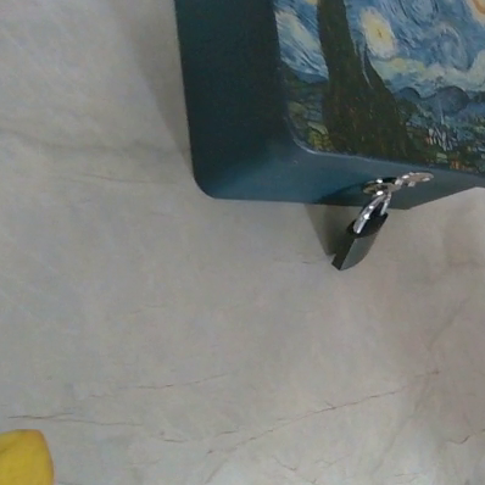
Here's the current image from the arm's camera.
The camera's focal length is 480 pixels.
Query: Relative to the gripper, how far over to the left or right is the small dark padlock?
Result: 40 mm to the right.
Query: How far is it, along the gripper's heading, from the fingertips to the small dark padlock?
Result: About 168 mm.
